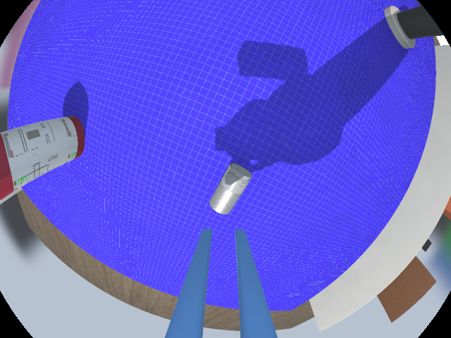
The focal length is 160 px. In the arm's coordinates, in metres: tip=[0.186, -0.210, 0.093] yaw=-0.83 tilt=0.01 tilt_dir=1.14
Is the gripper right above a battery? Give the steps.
Battery: at (230, 189)
Where the gripper would land: (224, 194)
Offset right in the image ≈ 0.005 m
Offset up in the image ≈ 0.006 m
Image right, in the arm's axes = (cos(yaw), sin(yaw)) = (cos(-0.83), sin(-0.83)) = (0.675, -0.738)
Image up, in the arm's axes = (-sin(yaw), cos(yaw)) = (0.738, 0.675)
Move = offset right × image right + offset up × image up = 0.005 × (0.675, -0.738) + 0.006 × (0.738, 0.675) = (0.008, 0.000) m
Goal = tip + move = (0.186, -0.210) + (0.008, 0.000) = (0.194, -0.210) m
Length of the move = √(0.008² + 0.000²) = 0.008 m
Lined up (within 0.02 m)? 0.008 < 0.02, so yes
